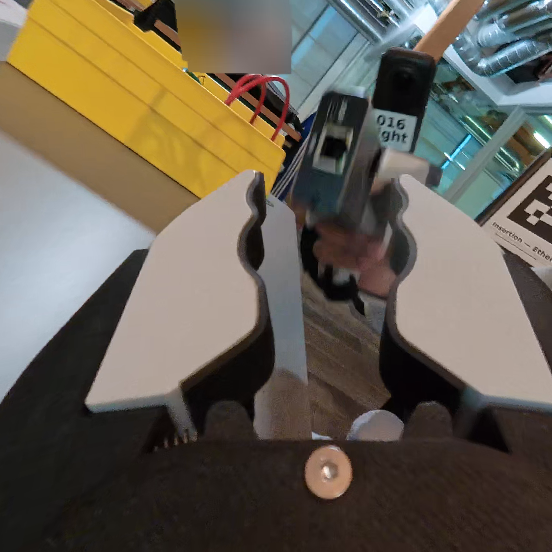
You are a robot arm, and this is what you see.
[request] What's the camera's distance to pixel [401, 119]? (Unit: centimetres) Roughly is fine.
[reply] 29 cm
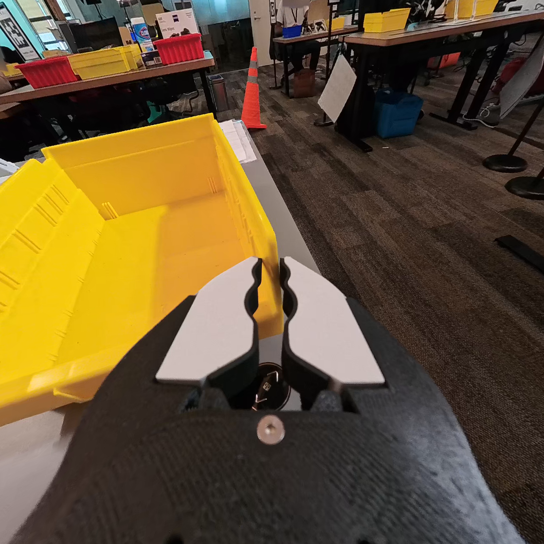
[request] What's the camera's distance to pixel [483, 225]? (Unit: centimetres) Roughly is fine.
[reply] 126 cm
